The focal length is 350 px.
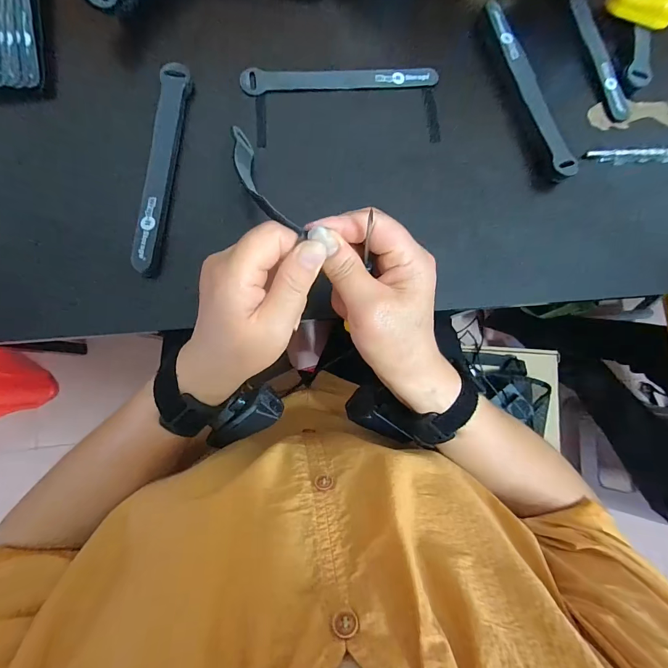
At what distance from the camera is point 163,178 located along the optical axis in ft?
1.026

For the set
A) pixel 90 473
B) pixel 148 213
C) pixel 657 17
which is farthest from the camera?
pixel 657 17

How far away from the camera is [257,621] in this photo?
0.178 meters

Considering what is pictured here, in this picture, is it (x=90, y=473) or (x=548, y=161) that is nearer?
(x=90, y=473)

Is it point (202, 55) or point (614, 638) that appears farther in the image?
point (202, 55)

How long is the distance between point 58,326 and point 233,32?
1.285 feet

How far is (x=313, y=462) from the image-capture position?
0.265 m

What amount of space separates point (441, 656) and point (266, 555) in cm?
9.9

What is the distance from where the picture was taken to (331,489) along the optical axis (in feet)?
0.801

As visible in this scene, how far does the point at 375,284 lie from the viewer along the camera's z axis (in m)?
0.227

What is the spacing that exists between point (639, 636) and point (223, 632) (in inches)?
8.46

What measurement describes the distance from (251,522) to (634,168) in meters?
0.506

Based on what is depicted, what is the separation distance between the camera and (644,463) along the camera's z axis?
2.693 ft

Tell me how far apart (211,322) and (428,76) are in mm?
342

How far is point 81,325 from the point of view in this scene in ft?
1.365

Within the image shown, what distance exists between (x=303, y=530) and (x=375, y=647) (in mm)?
69

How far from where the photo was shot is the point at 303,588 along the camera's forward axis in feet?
0.653

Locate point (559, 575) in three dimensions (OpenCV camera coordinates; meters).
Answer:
(0.144, 0.154, 0.234)

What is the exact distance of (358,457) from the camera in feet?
0.858

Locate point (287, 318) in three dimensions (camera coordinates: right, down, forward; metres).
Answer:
(-0.031, -0.010, 0.226)

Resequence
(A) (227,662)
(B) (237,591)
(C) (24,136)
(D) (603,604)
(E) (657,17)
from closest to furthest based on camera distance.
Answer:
(A) (227,662)
(B) (237,591)
(D) (603,604)
(C) (24,136)
(E) (657,17)

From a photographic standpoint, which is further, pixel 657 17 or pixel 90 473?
pixel 657 17

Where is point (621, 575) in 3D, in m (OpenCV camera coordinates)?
(0.186, 0.157, 0.239)
